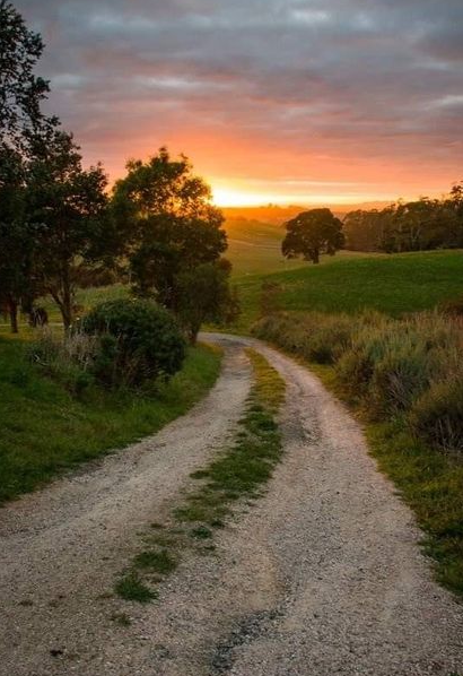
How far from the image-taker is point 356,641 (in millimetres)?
5850

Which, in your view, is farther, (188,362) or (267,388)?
(188,362)

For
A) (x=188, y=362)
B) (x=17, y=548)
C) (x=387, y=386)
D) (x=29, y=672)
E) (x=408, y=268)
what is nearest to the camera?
(x=29, y=672)

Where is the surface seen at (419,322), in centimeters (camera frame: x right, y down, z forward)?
(717, -58, 2145)

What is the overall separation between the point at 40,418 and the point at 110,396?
3662 mm

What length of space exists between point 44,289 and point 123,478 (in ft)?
83.8

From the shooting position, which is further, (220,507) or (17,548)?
(220,507)

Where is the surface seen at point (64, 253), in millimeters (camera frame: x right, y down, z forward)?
(-9011, -4564, 30859)

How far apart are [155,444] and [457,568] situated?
791 centimetres

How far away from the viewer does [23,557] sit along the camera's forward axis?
7.31 meters

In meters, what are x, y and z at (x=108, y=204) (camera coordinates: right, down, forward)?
(-7.05, -7.71, 32.67)

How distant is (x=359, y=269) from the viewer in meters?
76.3

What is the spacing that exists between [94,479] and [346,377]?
13.0 metres

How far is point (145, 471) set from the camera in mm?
11412

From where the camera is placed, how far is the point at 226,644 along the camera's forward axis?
18.6ft

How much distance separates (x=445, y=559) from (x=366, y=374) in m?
12.7

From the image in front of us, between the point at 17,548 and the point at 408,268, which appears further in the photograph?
the point at 408,268

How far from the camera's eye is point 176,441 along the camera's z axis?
14.1 metres

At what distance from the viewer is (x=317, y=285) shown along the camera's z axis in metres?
70.4

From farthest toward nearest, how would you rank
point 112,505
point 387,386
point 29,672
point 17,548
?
1. point 387,386
2. point 112,505
3. point 17,548
4. point 29,672

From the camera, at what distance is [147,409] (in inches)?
654

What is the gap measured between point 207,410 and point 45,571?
39.0 feet

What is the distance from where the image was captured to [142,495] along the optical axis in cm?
987
